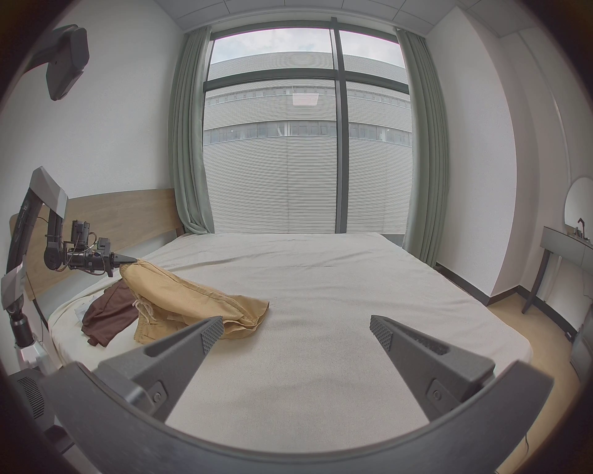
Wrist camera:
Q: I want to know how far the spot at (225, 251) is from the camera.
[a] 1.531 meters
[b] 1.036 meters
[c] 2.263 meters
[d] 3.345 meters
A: b
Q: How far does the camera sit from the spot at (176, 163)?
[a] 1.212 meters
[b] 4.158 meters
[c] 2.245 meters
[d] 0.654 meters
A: a
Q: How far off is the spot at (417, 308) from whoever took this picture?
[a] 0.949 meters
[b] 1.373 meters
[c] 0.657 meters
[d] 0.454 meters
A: d
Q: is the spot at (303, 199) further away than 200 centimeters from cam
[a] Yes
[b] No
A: b
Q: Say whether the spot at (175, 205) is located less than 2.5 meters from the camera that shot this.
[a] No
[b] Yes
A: b
